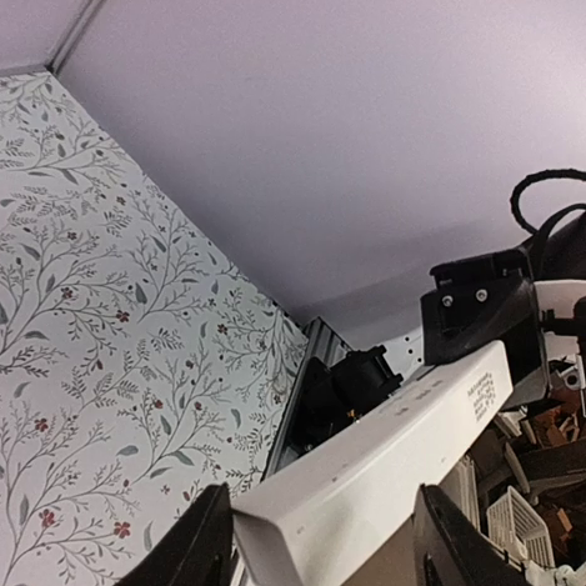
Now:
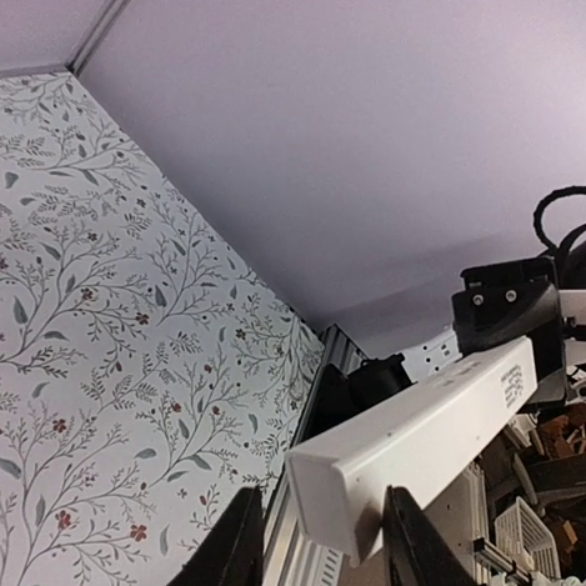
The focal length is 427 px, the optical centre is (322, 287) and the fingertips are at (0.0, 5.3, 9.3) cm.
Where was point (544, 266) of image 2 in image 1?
[517, 260]
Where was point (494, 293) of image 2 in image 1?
[464, 292]
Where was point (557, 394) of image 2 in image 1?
[537, 394]
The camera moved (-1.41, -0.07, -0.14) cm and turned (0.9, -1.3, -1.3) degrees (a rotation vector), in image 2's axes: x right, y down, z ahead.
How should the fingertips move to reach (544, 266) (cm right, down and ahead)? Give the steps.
Same point in image 1: (517, 260)
Lens distortion: too large to triangulate
Depth: about 24.4 cm
Right of the camera: about 14.0 cm
Down from the camera: about -1.3 cm
From the fingertips = (right, down, depth) - fingertips = (14.0, -1.3, 24.4) - (0.0, 5.3, 9.3) = (14.0, -6.6, 15.1) cm
Would closing now pinch that exact spot? no
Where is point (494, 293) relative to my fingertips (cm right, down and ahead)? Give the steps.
Same point in image 1: (464, 292)
Lens distortion: too large to triangulate
Depth: about 24.4 cm
Right of the camera: about 10.4 cm
Down from the camera: about 0.3 cm
From the fingertips = (right, down, depth) - fingertips = (10.4, 0.3, 24.4) - (0.0, 5.3, 9.3) = (10.4, -5.0, 15.1) cm
Would closing now pinch that exact spot? no
